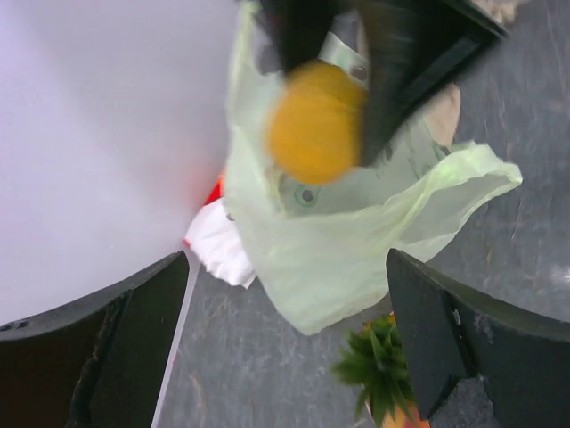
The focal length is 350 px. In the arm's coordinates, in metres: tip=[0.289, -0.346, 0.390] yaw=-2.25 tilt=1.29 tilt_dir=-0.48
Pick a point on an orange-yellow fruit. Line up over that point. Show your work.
Orange-yellow fruit: pixel (313, 138)
Where the gripper would land: (467, 312)
Offset right in the image ~ 0.010 m (as if seen from straight overhead; perspective puts the point's pixel left of the landing spot)
Offset up in the image ~ 0.061 m
Image right, in the arm's axes = (cos(yaw), sin(yaw)) = (cos(-2.25), sin(-2.25)) = (-0.628, -0.778)
Image up, in the arm's axes = (-sin(yaw), cos(yaw)) = (0.778, -0.628)
Move = offset right * image right + offset up * image up = 0.010 * (-0.628, -0.778) + 0.061 * (0.778, -0.628) = (0.041, -0.046) m
New position = tip + move = (0.289, -0.346) + (0.041, -0.046) = (0.330, -0.392) m
Length of the move = sqrt(0.041**2 + (-0.046)**2) = 0.062 m
Already lined up (within 0.02 m)? 0.062 >= 0.02, so no
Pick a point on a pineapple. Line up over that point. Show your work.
Pineapple: pixel (372, 363)
Where the gripper would land: (467, 312)
Offset right in the image ~ -0.065 m
Offset up in the image ~ -0.054 m
Image right, in the arm's axes = (cos(yaw), sin(yaw)) = (cos(-2.25), sin(-2.25)) = (-0.628, -0.778)
Image up, in the arm's axes = (-sin(yaw), cos(yaw)) = (0.778, -0.628)
Move = offset right * image right + offset up * image up = -0.065 * (-0.628, -0.778) + (-0.054) * (0.778, -0.628) = (-0.001, 0.084) m
New position = tip + move = (0.289, -0.346) + (-0.001, 0.084) = (0.288, -0.262) m
Length of the move = sqrt((-0.001)**2 + 0.084**2) = 0.084 m
Already lined up (within 0.02 m)? 0.084 >= 0.02, so no
